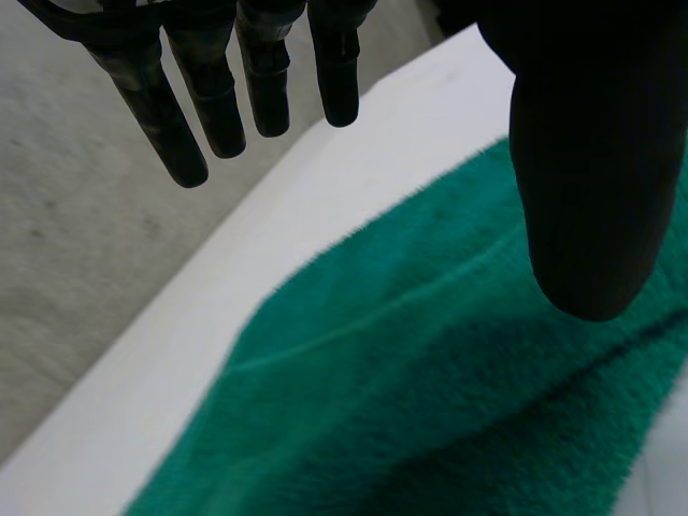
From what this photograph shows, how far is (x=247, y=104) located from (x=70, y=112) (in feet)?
1.017

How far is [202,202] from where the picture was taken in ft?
2.186

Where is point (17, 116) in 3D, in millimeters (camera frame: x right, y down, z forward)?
(-389, -173, 497)

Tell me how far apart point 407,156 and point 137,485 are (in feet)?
1.049

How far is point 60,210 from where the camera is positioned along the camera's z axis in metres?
0.511

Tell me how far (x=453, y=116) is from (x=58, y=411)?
50.8cm

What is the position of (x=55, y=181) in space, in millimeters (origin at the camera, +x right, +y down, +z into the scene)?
(-355, -99, 513)

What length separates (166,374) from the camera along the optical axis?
1.111 feet

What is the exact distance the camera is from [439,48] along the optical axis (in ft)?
2.236

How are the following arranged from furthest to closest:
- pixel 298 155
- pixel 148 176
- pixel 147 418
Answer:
1. pixel 298 155
2. pixel 148 176
3. pixel 147 418

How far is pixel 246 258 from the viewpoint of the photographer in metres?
0.445

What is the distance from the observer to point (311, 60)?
95.8cm

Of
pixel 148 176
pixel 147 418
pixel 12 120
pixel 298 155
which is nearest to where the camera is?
pixel 147 418

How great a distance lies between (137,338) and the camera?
1.569 feet

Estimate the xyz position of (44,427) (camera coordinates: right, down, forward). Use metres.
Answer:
(-0.315, 0.174, 0.439)

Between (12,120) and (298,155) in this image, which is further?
(298,155)

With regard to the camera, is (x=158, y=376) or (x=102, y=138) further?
(x=102, y=138)

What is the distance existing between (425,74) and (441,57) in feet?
0.173

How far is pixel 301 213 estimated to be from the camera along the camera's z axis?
0.445 metres

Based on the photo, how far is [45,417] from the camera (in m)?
0.456

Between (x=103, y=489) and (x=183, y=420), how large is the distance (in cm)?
6.4

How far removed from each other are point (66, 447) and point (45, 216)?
11.13 inches

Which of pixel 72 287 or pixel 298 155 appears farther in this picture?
pixel 298 155
